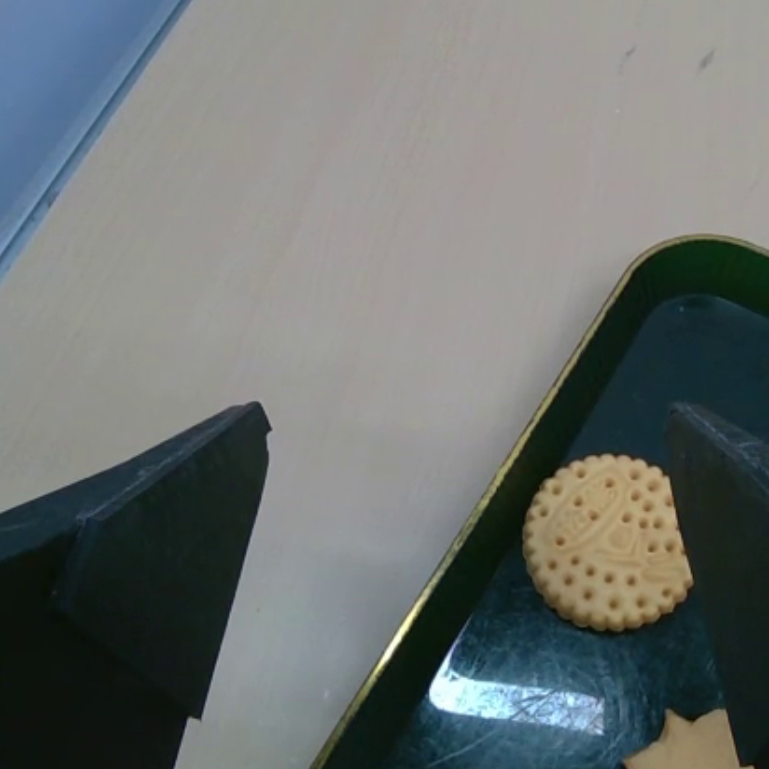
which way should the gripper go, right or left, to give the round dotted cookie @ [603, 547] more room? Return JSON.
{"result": "left"}
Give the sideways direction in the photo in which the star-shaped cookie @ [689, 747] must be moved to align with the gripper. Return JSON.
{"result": "left"}
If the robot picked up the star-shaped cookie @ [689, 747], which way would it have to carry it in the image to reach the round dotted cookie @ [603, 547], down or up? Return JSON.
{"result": "up"}
